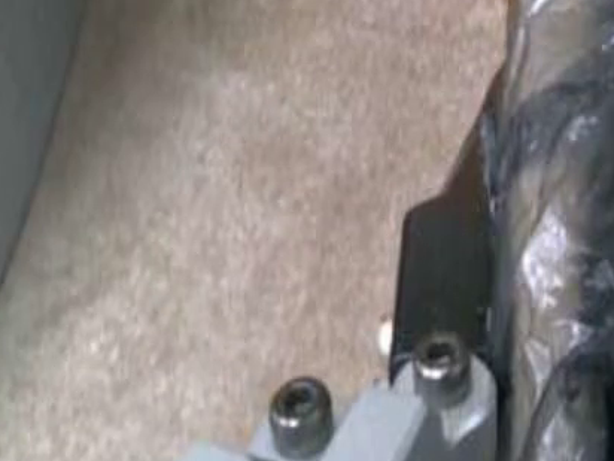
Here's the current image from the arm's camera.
Any idea how far the surface at <12, 354> is from the surface at <456, 48>? 41.3 cm
the depth at the surface at <12, 354>? 65.9 cm
What distance is the surface at <286, 287> from the camera at? 60.0 cm
How far away does the surface at <300, 221> sit from the point where this was shot? 62.2 cm
